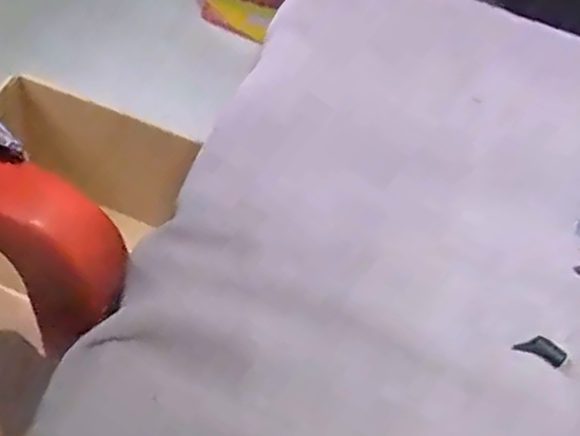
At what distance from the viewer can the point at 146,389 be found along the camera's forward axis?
0.872ft

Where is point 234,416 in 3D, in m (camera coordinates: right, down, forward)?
(-0.020, 0.071, 0.264)

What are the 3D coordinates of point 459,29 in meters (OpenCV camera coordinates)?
(0.088, -0.101, 0.421)

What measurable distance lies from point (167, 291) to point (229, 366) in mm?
37

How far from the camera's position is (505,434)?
278 mm

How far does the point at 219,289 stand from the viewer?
28.4cm

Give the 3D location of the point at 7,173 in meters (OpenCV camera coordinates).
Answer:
(-0.130, -0.020, 0.327)

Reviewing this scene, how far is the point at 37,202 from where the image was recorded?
0.326 meters

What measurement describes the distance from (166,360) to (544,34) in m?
0.282

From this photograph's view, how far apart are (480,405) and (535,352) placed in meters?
0.036

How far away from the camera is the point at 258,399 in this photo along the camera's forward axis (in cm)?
26.5

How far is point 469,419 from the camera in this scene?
0.909 feet

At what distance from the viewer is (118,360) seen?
268 mm

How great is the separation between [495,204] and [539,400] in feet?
0.319

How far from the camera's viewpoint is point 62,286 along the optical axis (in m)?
0.325

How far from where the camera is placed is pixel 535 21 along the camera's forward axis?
1.391 ft

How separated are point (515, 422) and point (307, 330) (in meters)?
0.080

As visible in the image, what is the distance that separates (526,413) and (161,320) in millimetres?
137
